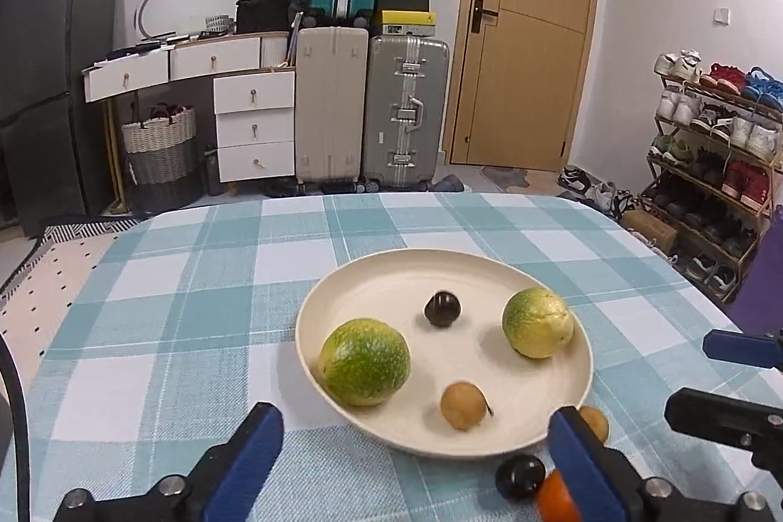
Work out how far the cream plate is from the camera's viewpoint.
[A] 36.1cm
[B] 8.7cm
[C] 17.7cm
A
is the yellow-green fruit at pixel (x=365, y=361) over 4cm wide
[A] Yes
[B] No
A
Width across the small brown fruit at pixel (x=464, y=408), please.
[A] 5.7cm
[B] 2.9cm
B
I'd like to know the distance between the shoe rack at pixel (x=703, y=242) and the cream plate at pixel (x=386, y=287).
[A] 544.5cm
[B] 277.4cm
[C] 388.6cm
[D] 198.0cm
D
